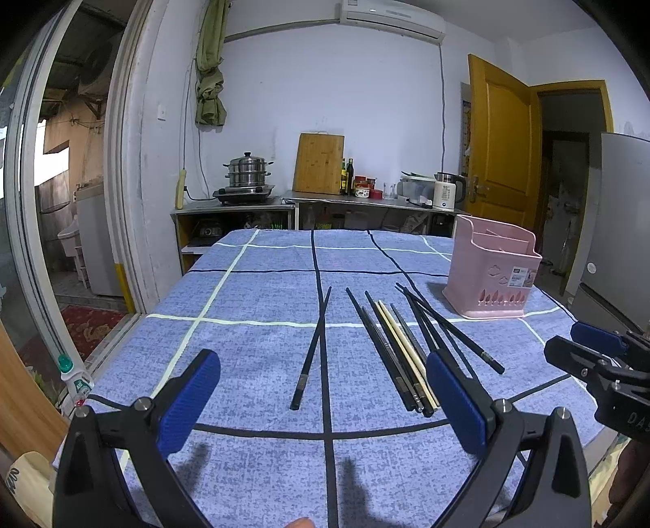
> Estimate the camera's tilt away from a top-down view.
around 68°
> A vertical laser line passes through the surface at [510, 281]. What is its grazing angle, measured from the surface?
around 2°
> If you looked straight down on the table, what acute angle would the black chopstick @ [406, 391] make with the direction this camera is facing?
around 15°
